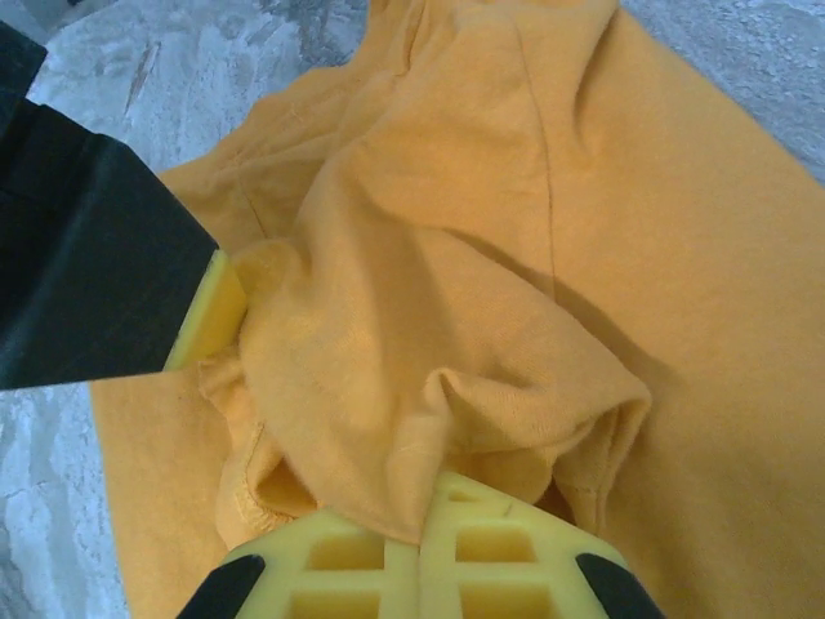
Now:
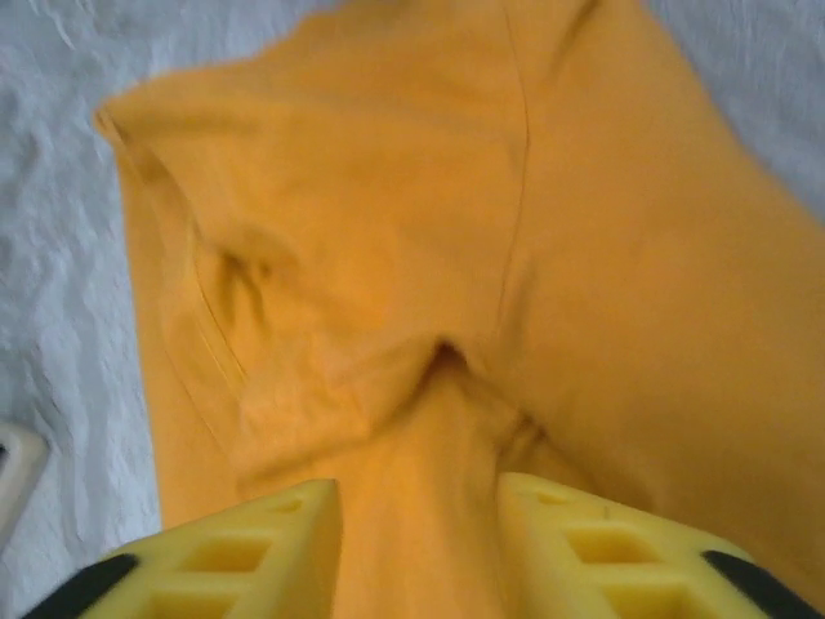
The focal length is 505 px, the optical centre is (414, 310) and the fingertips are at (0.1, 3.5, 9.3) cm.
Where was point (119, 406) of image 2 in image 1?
[99, 596]
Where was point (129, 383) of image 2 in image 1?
[107, 562]
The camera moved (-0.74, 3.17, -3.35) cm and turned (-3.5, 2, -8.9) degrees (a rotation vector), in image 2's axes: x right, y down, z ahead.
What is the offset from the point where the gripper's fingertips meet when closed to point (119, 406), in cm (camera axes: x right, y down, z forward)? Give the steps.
Match in image 1: (99, 596)
Lens distortion: small
Without the rotation = (99, 596) rotated by (3.5, -2, 8.9) degrees = (45, 510)
Shift in y = 510 - 406 = 104 px
Pixels from centre = 510 - 310 = 200 px
Depth = (focal length · move down - pixels from centre · move ahead) / shift = (505 · 3.17 - 200 · (-3.35)) / 104 = (1600.85 - (-670)) / 104 = 2270.85 / 104 = 21.8 cm
Right of the camera ≈ -12.9 cm
Down from the camera ≈ 4.2 cm
From the fingertips = (right, down, depth) - fingertips = (-12.9, 4.2, 21.8) - (0.1, 3.5, 9.3) = (-13.0, 0.7, 12.5) cm
Between the fingers? no
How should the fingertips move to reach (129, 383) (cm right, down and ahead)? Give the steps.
Match in image 1: (107, 562)
Lens distortion: small
Without the rotation = (107, 562) rotated by (3.5, -2, 8.9) degrees = (57, 479)
Shift in y = 479 - 383 = 96 px
Pixels from centre = 479 - 310 = 169 px
Depth = (focal length · move down - pixels from centre · move ahead) / shift = (505 · 3.17 - 169 · (-3.35)) / 96 = (1600.85 - (-566.15)) / 96 = 2167 / 96 = 22.6 cm
Right of the camera = (x - centre x) · depth / focal length = (129 - 414) · 22.6 / 505 = -12.8 cm
Down from the camera = (y - centre y) · depth / focal length = (383 - 310) · 22.6 / 505 = 3.3 cm
From the fingertips = (right, down, depth) - fingertips = (-12.8, 3.3, 22.6) - (0.1, 3.5, 9.3) = (-12.9, -0.2, 13.3) cm
Between the fingers? no
